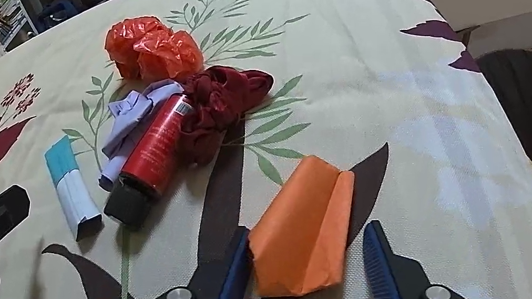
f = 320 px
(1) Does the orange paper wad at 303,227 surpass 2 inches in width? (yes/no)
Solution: No
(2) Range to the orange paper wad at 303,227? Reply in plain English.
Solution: Estimated at 5 inches.
